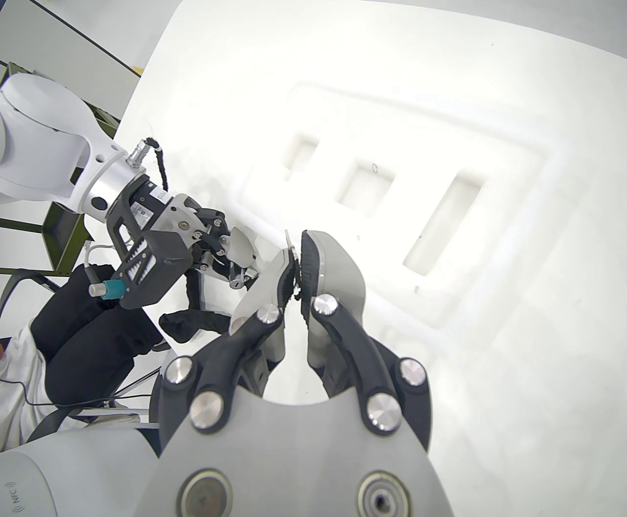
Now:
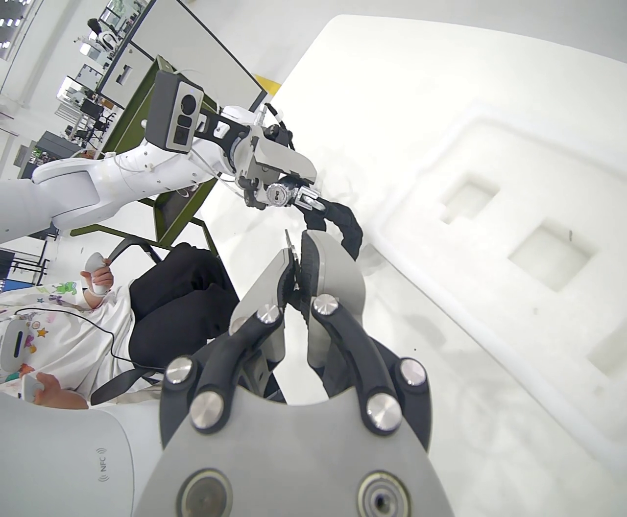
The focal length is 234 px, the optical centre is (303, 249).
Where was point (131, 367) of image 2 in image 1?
[54, 409]
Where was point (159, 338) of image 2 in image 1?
[76, 371]
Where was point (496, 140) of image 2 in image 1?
[315, 99]
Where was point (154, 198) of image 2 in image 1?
[40, 222]
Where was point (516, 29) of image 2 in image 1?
[378, 0]
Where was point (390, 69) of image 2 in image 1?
[236, 47]
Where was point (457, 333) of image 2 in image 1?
hidden
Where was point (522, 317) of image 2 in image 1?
[352, 245]
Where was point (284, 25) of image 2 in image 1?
[161, 11]
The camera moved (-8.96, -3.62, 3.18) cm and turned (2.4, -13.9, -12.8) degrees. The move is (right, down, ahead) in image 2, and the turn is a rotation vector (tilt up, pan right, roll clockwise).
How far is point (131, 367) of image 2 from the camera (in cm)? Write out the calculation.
In image 1: (54, 409)
Lens distortion: too large to triangulate
Depth ≈ 71.2 cm
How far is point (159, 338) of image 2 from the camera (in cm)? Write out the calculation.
In image 1: (76, 371)
Lens distortion: too large to triangulate
Depth ≈ 72.4 cm
